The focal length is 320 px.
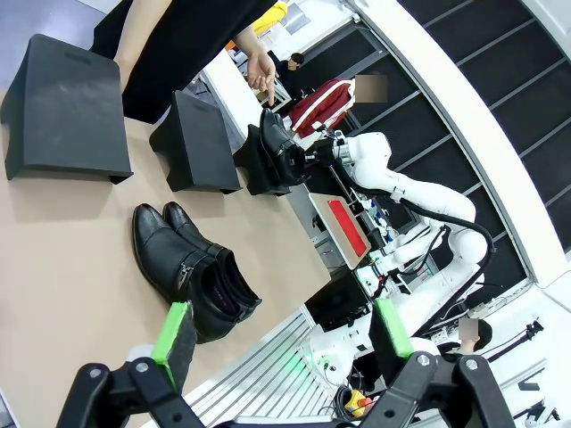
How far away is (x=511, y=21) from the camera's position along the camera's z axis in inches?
126.79

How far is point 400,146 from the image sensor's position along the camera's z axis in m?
4.439

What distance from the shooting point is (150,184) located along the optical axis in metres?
0.644

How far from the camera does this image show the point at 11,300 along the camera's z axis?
279mm

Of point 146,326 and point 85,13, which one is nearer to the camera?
point 146,326

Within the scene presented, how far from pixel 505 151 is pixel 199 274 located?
14.921 ft

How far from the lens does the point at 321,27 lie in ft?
14.374

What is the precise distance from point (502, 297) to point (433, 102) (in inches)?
117.92

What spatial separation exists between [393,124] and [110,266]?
4.631 m

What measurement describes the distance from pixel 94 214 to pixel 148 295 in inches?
6.41

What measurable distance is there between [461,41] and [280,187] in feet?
14.074

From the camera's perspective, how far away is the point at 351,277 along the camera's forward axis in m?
2.018

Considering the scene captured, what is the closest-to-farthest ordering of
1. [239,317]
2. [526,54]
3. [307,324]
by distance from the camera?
1. [239,317]
2. [307,324]
3. [526,54]

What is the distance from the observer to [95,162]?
440mm

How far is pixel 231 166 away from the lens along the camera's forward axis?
2.810ft

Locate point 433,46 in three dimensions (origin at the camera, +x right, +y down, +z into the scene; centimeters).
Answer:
(211.8, -246.3, 383.6)

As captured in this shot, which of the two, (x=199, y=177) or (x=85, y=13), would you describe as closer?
(x=199, y=177)

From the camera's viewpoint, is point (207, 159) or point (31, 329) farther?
point (207, 159)

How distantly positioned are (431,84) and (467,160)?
1198 mm

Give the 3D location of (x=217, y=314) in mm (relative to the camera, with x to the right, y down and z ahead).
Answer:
(-106, 149, 482)

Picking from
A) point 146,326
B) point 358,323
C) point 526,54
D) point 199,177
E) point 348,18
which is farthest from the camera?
point 348,18

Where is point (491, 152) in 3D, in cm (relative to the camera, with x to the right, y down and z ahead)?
(280.2, -89.8, 372.2)

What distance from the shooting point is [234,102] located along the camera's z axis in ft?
4.771
